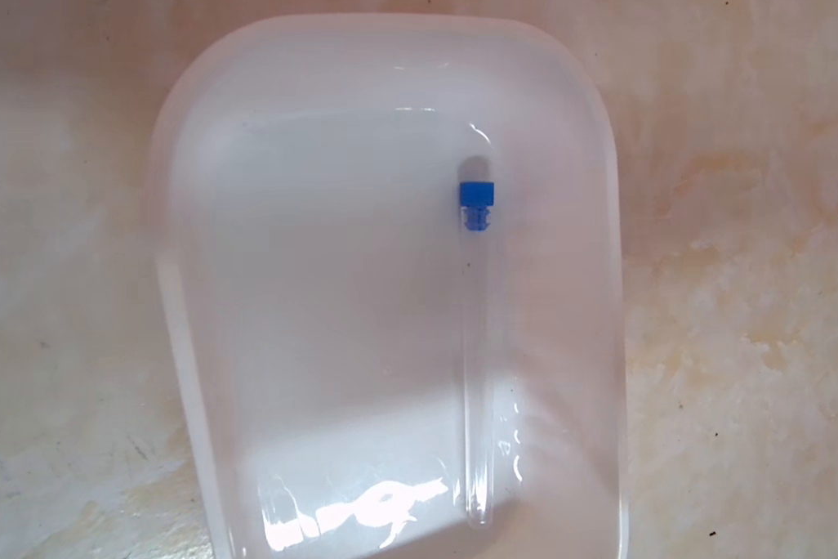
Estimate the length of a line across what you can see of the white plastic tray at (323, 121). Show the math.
Real size ≈ 16.3 cm
Opposite edges: (185, 411), (623, 350)
Size in the image = √((623 − 185)² + (411 − 350)²) = 442 px
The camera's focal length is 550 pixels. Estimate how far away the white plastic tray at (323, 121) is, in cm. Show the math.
Depth = focal length × real size ÷ size in the image = 550 × 16.3 ÷ 442 = 20.3 cm
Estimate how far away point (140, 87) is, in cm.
19.7
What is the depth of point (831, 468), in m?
0.43
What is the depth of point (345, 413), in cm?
24.6
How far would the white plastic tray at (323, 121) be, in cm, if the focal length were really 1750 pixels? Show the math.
Depth = focal length × real size ÷ size in the image = 1750 × 16.3 ÷ 442 = 64.5 cm
